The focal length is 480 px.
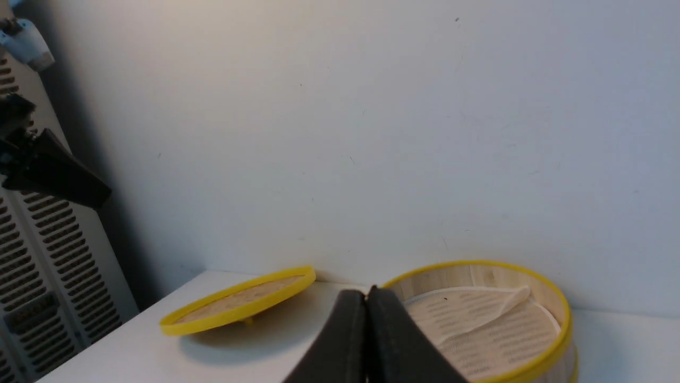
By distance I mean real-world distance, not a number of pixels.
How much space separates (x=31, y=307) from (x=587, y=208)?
1.051 m

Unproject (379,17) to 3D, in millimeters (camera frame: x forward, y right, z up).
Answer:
(632, 38, 238)

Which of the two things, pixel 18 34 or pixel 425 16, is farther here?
pixel 425 16

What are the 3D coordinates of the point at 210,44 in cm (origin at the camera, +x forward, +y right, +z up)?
(80.8, -23.4, 25.9)

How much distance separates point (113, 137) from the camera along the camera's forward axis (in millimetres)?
1065

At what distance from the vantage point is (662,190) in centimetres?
54.2

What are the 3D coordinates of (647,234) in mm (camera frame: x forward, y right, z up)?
(569, 350, -40)

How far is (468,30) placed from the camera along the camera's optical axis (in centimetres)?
58.1

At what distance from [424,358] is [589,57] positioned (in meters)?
0.541

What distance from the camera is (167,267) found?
118.7cm

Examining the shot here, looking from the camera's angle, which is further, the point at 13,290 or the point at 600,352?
the point at 13,290

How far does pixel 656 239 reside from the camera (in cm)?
56.6

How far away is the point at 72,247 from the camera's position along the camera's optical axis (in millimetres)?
1078

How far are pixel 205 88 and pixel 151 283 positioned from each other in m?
0.639

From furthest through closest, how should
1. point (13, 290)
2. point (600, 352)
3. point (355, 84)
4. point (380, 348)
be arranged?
point (13, 290) > point (355, 84) > point (600, 352) > point (380, 348)

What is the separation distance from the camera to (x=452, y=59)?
1.984 ft

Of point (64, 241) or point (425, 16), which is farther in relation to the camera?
point (64, 241)

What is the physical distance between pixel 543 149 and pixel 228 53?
51.4 centimetres

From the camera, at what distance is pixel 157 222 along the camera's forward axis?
1119mm

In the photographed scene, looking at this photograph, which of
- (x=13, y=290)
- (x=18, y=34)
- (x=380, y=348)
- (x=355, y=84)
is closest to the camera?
(x=380, y=348)

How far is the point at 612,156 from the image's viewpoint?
0.555 m

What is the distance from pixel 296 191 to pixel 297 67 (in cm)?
21.7

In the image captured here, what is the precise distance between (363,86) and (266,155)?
243 millimetres
